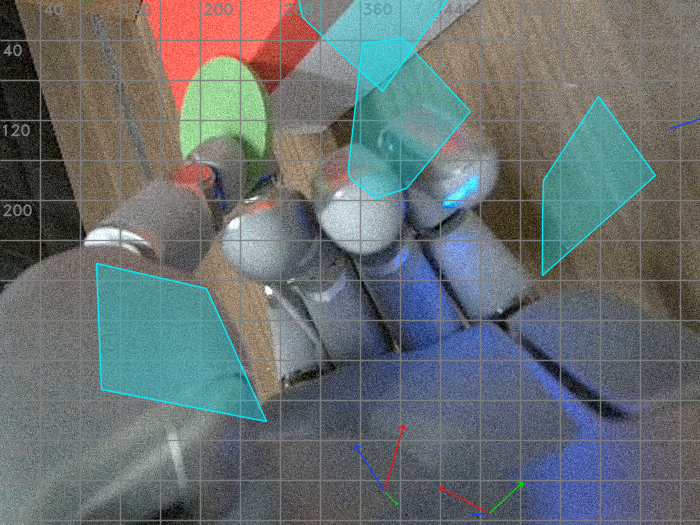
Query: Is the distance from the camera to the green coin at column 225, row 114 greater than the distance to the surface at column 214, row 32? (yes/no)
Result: No
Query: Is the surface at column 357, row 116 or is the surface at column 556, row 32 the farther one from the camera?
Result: The surface at column 357, row 116
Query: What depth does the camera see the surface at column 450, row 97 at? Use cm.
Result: 17.3 cm
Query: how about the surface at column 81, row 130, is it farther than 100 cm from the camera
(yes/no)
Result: No
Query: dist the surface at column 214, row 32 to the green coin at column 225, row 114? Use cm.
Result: 4.5 cm
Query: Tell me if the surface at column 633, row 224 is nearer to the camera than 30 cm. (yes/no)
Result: Yes
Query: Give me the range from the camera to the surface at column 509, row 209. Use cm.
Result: 16.7 cm
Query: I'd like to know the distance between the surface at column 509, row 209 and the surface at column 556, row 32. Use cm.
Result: 5.8 cm
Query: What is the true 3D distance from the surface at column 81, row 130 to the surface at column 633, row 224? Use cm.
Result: 57.6 cm
